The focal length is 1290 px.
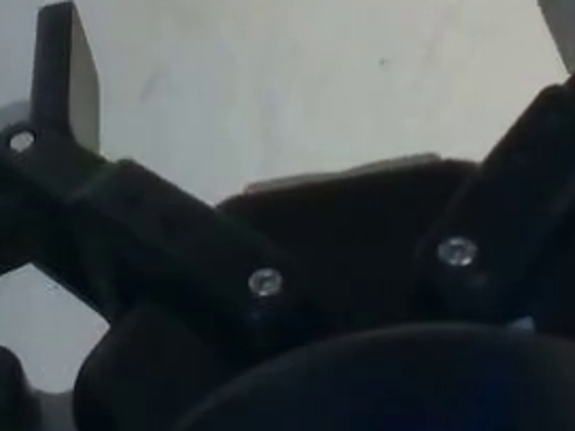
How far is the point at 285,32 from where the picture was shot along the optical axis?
17.65 inches

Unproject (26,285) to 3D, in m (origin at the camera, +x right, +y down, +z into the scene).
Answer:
(-0.102, 0.028, 0.499)

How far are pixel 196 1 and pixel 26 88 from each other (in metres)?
0.066

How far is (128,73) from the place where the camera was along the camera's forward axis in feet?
1.473

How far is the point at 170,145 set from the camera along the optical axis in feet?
1.540

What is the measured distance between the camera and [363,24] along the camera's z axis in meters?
0.450

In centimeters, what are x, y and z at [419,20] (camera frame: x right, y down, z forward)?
(4.5, -6.8, 45.2)

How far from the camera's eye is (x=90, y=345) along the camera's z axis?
1.707ft

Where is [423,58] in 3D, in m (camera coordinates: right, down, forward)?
(0.048, -0.056, 0.462)

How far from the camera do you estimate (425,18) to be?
45.2 centimetres

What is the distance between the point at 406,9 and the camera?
0.449m

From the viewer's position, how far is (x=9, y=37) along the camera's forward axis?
43.4 centimetres

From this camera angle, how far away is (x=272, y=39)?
0.449 m

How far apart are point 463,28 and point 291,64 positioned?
0.060 meters
